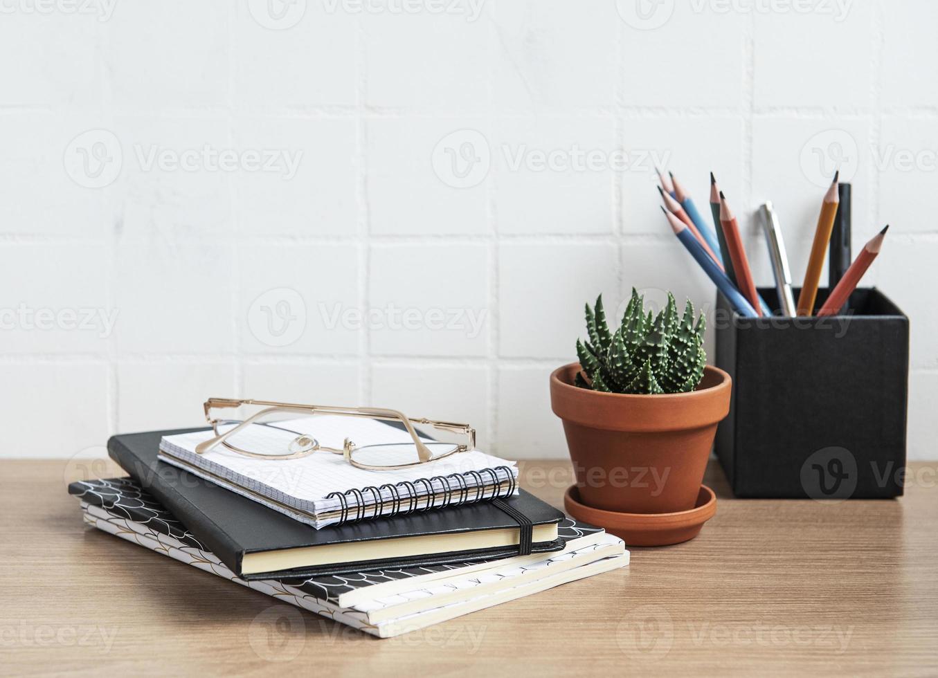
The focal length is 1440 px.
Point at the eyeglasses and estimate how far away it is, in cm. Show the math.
Position in the image: (302, 445)
Opposite edges: (208, 422), (475, 446)
Span in the image = sqrt((475 - 208)^2 + (446 - 422)^2) = 268 px
Actual span ≈ 13.2 cm
Depth = focal length * actual span / span in the image = 1440 * 13.2 / 268 = 70.9 cm
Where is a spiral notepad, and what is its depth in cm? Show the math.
Position in the image: (343, 481)
Opposite edges: (160, 459), (514, 484)
Span in the image = sqrt((514 - 160)^2 + (484 - 459)^2) = 355 px
Actual span ≈ 16.5 cm
Depth = focal length * actual span / span in the image = 1440 * 16.5 / 355 = 66.9 cm
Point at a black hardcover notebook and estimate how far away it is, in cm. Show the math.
Position in the image: (333, 546)
Opposite edges: (111, 456), (562, 546)
Span in the image = sqrt((562 - 111)^2 + (546 - 456)^2) = 460 px
Actual span ≈ 20.4 cm
Depth = focal length * actual span / span in the image = 1440 * 20.4 / 460 = 63.9 cm
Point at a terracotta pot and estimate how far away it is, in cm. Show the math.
Position in the image: (639, 442)
Opposite edges: (567, 442), (712, 442)
Span in the image = 712 - 567 = 145 px
Actual span ≈ 7.0 cm
Depth = focal length * actual span / span in the image = 1440 * 7.0 / 145 = 69.5 cm
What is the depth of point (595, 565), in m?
0.667
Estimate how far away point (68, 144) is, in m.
0.845
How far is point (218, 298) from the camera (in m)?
0.856
